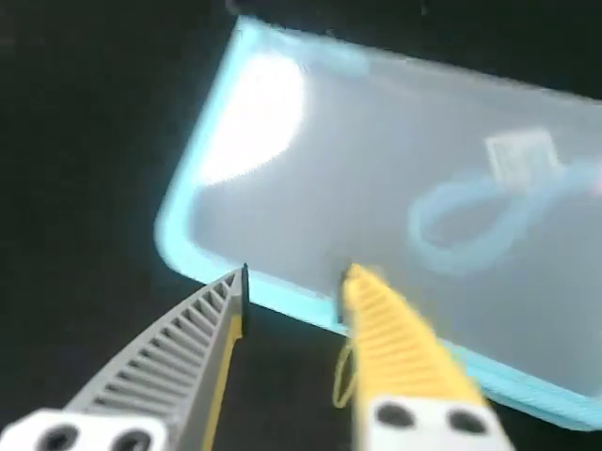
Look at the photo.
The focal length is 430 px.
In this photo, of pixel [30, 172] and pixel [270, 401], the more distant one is pixel [30, 172].
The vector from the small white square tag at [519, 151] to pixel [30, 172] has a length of 0.241 m.
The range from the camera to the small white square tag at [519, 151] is 0.198 m.
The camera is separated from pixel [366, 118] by 0.205 m.
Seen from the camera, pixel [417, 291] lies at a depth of 0.192 m.
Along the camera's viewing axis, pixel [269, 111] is 0.214 m out.
